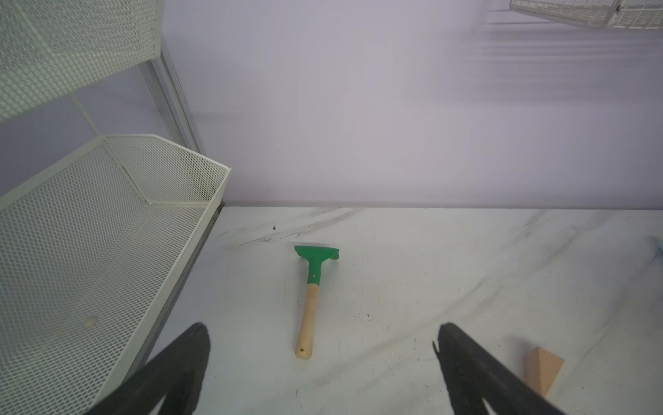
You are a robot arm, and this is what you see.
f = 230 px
[request] State whether the whole rake at column 311, row 287 appears left or right of the gripper.
[reply] Left
[request] 30 centimeters forward along the gripper axis — would that still leave it short of the whole rake at column 311, row 287?
[reply] No
